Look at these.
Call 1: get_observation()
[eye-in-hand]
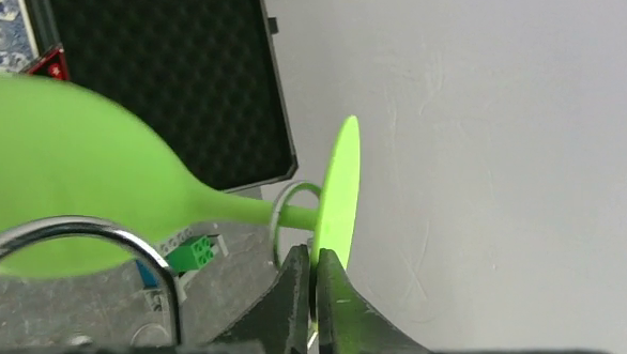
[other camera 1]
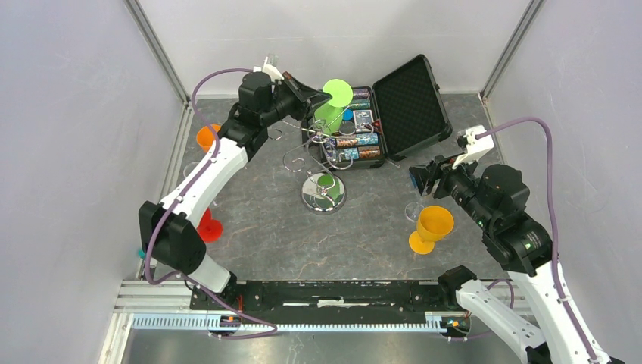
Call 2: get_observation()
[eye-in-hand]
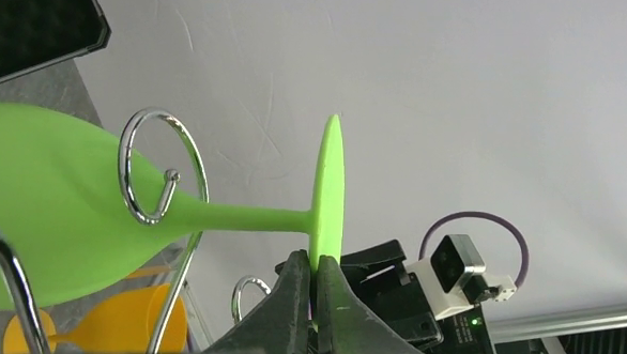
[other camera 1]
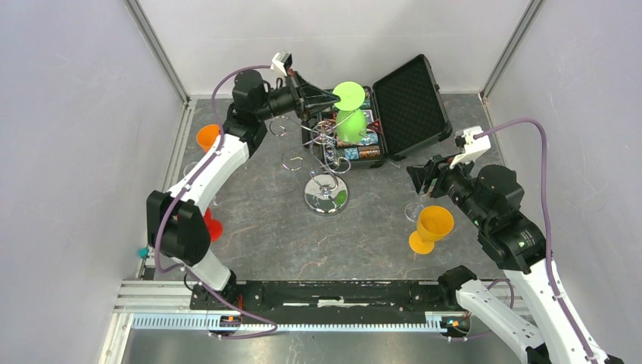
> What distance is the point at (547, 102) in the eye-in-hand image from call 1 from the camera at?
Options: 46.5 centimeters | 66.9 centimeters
66.9 centimeters
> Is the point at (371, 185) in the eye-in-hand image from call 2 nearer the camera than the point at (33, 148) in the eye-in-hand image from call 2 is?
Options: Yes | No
No
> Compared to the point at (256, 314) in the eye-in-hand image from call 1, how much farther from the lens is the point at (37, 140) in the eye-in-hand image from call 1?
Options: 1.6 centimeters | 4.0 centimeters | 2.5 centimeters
4.0 centimeters
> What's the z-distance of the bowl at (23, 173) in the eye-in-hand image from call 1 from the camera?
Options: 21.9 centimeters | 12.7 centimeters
12.7 centimeters
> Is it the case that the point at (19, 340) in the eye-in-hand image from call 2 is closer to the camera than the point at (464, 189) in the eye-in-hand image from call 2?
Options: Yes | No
Yes
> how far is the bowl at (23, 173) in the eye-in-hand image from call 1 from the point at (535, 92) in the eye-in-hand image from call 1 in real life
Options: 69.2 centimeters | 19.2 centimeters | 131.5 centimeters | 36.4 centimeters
69.2 centimeters
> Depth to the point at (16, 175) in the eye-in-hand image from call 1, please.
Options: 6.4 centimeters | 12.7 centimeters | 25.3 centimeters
12.7 centimeters
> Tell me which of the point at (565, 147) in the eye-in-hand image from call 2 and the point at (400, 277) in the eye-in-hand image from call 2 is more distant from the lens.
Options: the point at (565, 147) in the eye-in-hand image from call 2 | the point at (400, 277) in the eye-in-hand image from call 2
the point at (565, 147) in the eye-in-hand image from call 2
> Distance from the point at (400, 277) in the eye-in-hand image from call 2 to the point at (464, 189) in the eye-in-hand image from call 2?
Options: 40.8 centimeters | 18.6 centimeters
40.8 centimeters
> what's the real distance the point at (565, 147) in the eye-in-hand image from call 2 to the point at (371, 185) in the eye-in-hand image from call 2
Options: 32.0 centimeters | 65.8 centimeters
32.0 centimeters
